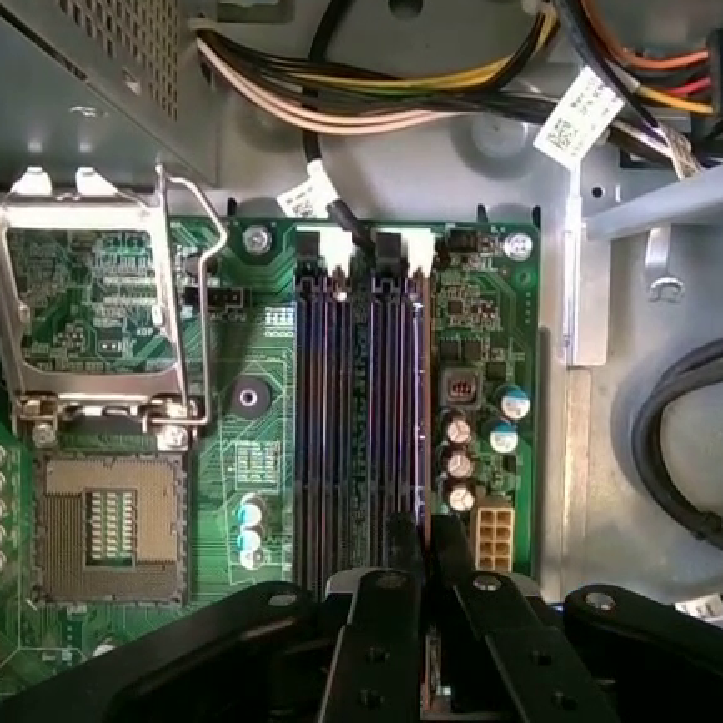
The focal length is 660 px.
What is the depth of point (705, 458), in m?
0.202
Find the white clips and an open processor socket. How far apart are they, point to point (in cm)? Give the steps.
White clips: pixel (415, 250), depth ≈ 16.6 cm
Open processor socket: pixel (104, 532), depth ≈ 18.2 cm
Gap in the image plane ≈ 11.5 cm
Depth gap = 18.2 − 16.6 = 1.6 cm
Distance = √(gap in the image plane² + depth gap²) = √(11.5² + 1.6²) = 11.6 cm
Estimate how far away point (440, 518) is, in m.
0.160
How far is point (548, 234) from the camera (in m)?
0.193
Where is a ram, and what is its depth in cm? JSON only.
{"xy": [423, 475], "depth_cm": 17.1}
